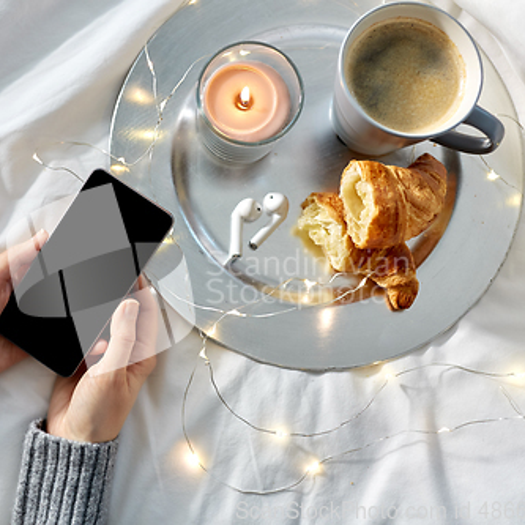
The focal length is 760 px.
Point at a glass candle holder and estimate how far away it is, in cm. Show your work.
Pixel: (248, 101)
Endpoints: (224, 160), (268, 44)
Size in pixels = sqrt((268 - 224)^2 + (160 - 44)^2) = 124 px
Real size: about 9.1 cm
Distance = focal length * real size / size in pixels = 760 * 9.1 / 124 = 55.8 cm
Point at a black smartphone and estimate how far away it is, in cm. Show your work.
Pixel: (84, 273)
Endpoints: (30, 353), (136, 191)
Size in pixels = sqrt((136 - 30)^2 + (353 - 191)^2) = 194 px
Real size: about 14.7 cm
Distance = focal length * real size / size in pixels = 760 * 14.7 / 194 = 57.6 cm
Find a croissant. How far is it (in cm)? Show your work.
Pixel: (353, 257)
Endpoints: (301, 204), (415, 295)
Size in pixels = sqrt((415 - 301)^2 + (295 - 204)^2) = 146 px
Real size: about 10.6 cm
Distance = focal length * real size / size in pixels = 760 * 10.6 / 146 = 55.2 cm
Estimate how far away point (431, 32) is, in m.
0.541
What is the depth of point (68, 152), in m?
0.598
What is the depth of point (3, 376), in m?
0.593
